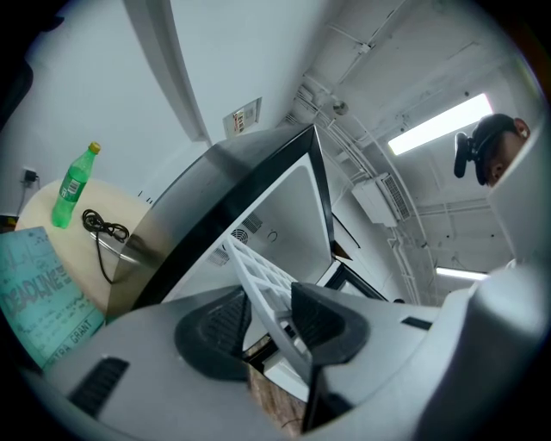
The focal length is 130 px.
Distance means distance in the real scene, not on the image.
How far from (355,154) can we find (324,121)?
746 mm

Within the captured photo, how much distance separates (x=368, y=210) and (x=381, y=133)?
137.7 cm

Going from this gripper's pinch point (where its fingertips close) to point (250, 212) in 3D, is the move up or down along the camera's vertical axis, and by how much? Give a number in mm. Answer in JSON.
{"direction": "up", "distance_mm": 60}

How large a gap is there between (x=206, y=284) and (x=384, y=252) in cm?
358.5

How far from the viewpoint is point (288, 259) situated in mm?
456

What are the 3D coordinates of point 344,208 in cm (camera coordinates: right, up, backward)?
(135.6, 22.2, -231.8)

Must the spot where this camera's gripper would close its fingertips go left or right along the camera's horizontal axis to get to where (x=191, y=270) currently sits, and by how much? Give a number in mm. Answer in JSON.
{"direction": "left", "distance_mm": 80}

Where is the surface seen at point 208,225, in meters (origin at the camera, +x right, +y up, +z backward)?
(-0.051, -0.004, -0.094)

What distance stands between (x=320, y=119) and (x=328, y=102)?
0.34 m

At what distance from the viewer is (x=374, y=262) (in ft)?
7.95

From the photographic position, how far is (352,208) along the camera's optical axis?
2.35 meters

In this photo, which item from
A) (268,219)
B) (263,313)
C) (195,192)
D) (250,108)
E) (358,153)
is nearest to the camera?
(263,313)

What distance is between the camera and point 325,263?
394 mm

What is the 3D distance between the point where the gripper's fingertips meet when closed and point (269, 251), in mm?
391

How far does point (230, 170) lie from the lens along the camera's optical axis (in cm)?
12.1

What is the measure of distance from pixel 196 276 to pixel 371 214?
9.175 feet

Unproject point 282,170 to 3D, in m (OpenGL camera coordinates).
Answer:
(0.008, 0.046, -0.115)

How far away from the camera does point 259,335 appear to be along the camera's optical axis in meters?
0.33

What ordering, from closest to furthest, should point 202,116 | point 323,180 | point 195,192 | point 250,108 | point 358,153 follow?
1. point 195,192
2. point 323,180
3. point 202,116
4. point 250,108
5. point 358,153

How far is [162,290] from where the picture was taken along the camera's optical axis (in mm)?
85

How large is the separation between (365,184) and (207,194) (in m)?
2.46

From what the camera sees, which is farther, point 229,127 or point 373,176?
point 373,176

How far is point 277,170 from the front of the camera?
11.2 cm

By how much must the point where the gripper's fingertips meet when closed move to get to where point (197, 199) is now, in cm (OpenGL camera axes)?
(-8.5, 7.4, -0.8)

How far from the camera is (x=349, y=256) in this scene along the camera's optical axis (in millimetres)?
318

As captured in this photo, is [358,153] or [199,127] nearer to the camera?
[199,127]

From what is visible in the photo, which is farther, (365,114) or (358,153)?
(358,153)
